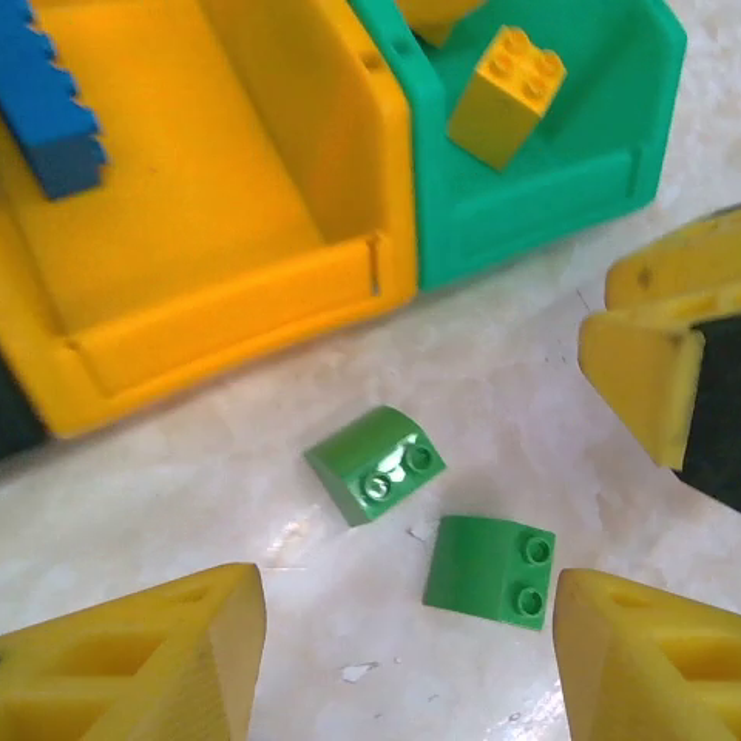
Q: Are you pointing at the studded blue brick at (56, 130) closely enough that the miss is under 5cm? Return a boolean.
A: false
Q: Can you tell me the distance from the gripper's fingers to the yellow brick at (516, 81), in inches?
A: approx. 8.4in
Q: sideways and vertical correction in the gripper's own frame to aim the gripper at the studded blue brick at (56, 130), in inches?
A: left: 4.3in, up: 2.3in
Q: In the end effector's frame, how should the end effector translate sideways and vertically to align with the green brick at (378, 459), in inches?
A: left: 0.4in, down: 1.4in
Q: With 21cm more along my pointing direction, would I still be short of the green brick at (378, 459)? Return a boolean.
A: false
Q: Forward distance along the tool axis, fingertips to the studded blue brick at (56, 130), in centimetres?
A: approx. 13.1cm
